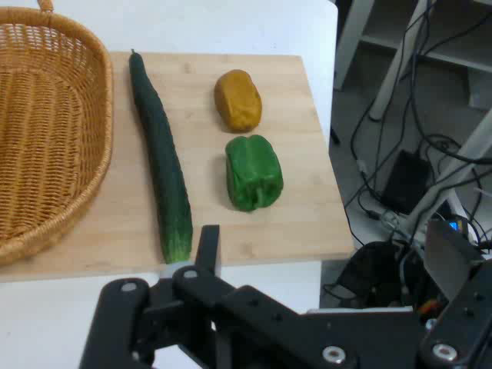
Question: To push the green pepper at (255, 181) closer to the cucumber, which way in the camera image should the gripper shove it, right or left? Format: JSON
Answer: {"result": "left"}

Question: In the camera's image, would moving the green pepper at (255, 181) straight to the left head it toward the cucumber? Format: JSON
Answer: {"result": "yes"}

